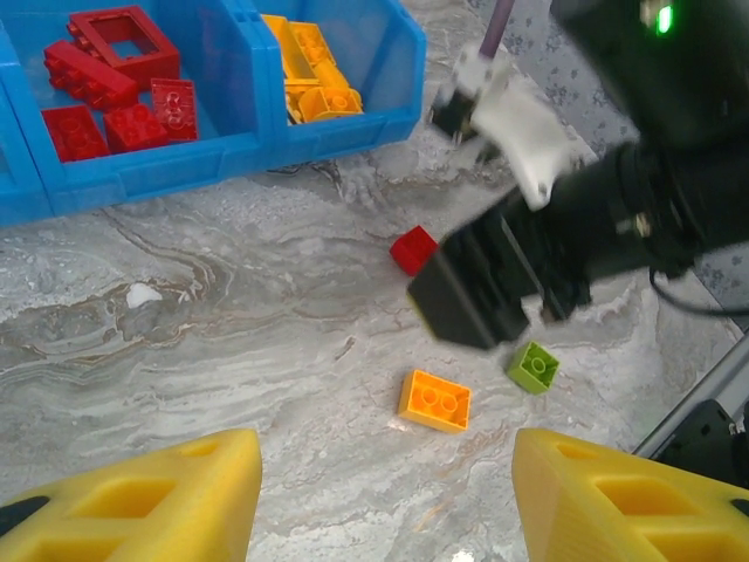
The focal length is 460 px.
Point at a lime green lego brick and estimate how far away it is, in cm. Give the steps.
Location: (534, 368)
Edge pixels: (515, 355), (552, 381)
Apparent size = √((552 − 515)² + (381 − 355)²) = 45 px
Physical size ≈ 3.7 cm
Distance = focal length × physical size / apparent size = 460 × 3.7 / 45 = 37.8 cm
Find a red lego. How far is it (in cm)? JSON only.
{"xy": [87, 79], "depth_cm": 34.6}
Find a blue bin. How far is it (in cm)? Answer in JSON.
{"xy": [222, 38], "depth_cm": 33.6}
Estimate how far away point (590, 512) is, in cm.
6.0
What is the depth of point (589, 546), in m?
0.060
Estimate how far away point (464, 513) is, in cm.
32.3
